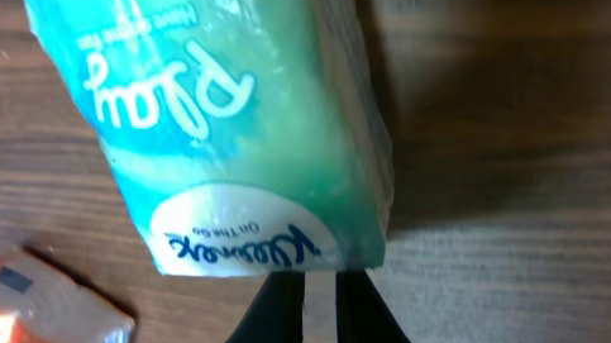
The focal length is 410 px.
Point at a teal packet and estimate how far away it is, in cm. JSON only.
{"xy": [191, 13], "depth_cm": 5.7}
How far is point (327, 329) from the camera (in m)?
0.121
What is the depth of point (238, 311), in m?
0.129
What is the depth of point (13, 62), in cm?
10.9
